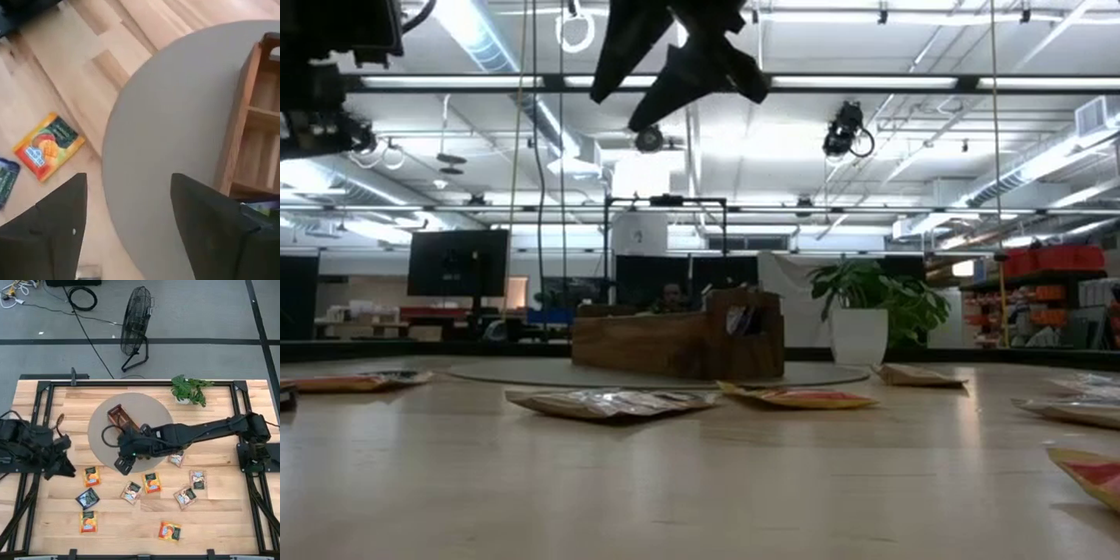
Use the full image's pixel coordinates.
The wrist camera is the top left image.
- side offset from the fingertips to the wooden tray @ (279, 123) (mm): 166 right
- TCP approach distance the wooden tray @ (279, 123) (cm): 15
